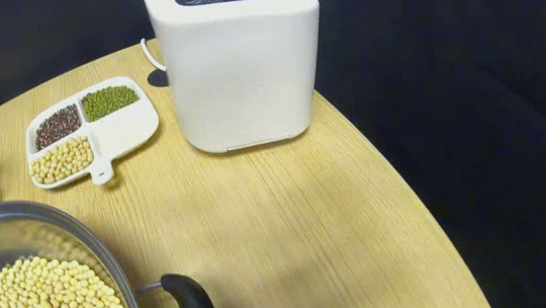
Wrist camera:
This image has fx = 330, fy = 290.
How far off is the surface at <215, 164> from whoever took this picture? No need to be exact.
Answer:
28 centimeters.
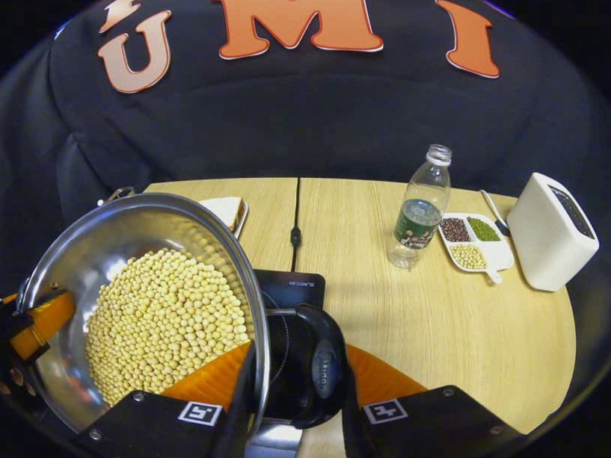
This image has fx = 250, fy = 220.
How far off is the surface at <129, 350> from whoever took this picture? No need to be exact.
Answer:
15 centimeters.
